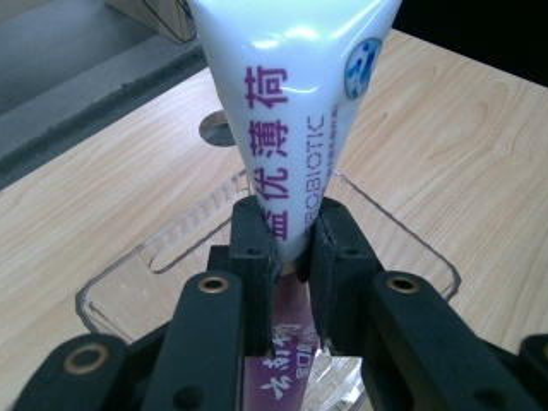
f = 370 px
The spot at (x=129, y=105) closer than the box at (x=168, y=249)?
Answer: no
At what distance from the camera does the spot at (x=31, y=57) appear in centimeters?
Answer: 144.4 cm
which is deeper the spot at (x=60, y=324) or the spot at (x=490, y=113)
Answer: the spot at (x=490, y=113)
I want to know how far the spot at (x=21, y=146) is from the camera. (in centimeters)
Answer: 115.1 cm
